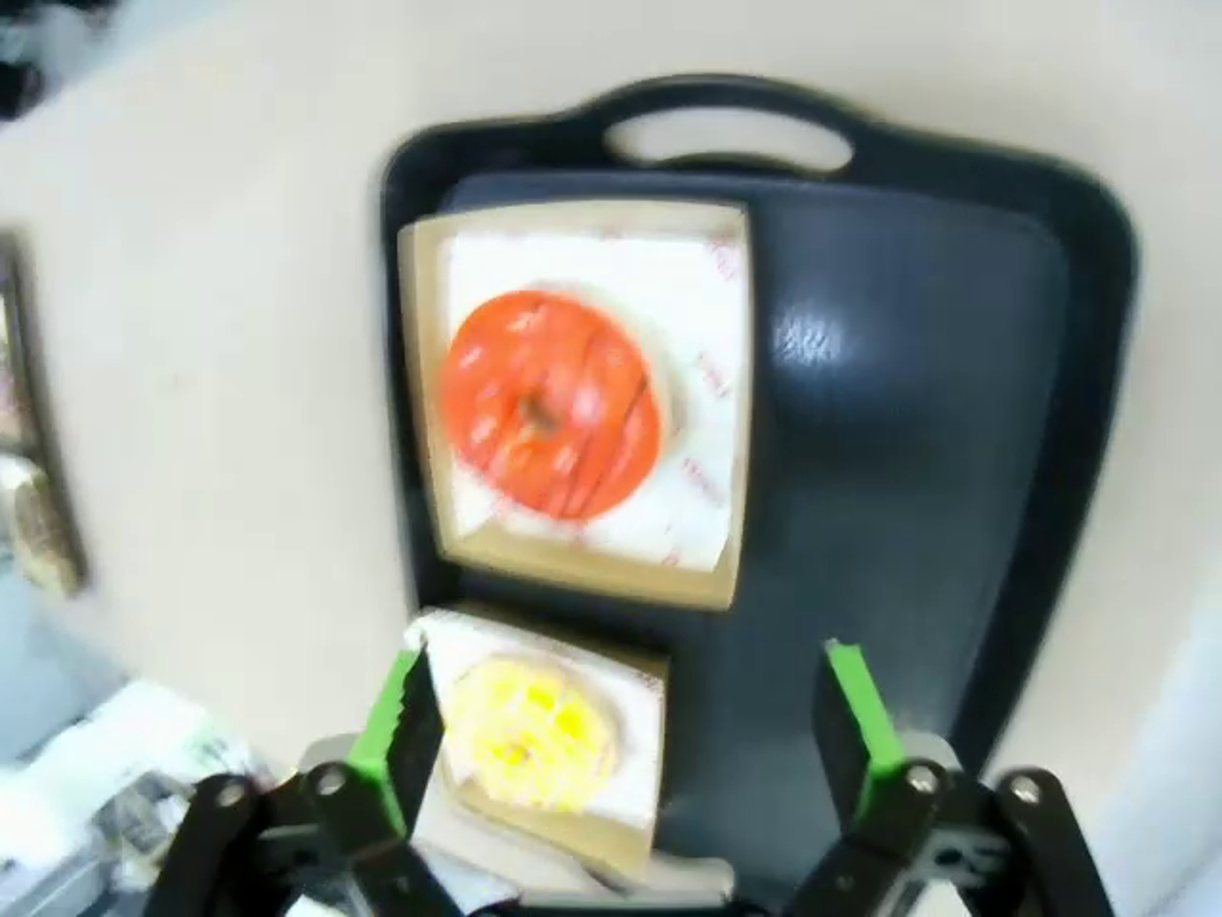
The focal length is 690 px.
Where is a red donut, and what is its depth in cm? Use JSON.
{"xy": [550, 405], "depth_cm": 25.6}
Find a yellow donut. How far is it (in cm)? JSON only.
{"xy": [520, 730], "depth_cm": 32.5}
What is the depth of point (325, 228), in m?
0.305
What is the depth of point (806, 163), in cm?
22.2
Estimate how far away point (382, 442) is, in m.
0.341
